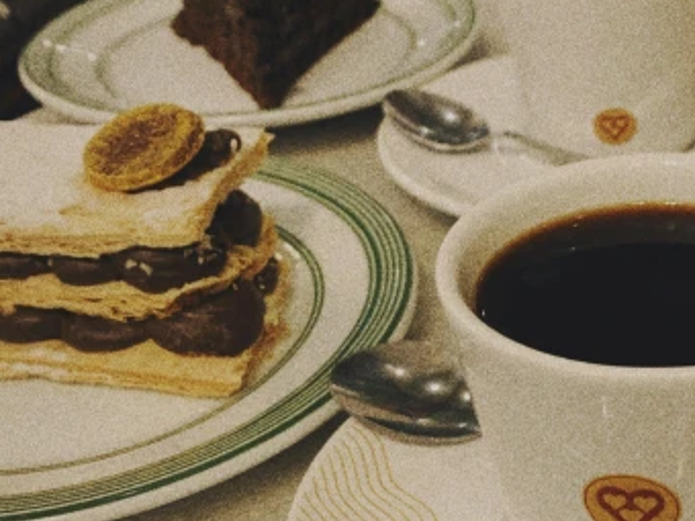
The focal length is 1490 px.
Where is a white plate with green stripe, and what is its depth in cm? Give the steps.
Location: (187, 74)
Edges: (19, 70), (473, 37)
Apparent size = √((473 - 19)² + (70 - 37)²) = 455 px
Actual size ≈ 18.0 cm
Distance = focal length · actual size / apparent size = 1490 · 18.0 / 455 = 58.9 cm
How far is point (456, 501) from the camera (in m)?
0.349
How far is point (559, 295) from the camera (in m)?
0.335
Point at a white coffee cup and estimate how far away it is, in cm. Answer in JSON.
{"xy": [614, 21], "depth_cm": 45.5}
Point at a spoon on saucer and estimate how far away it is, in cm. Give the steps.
Location: (460, 127)
Edges: (383, 105), (577, 160)
Apparent size = √((577 - 383)² + (160 - 105)²) = 202 px
Actual size ≈ 6.7 cm
Distance = focal length · actual size / apparent size = 1490 · 6.7 / 202 = 49.4 cm
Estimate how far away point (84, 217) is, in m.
0.421
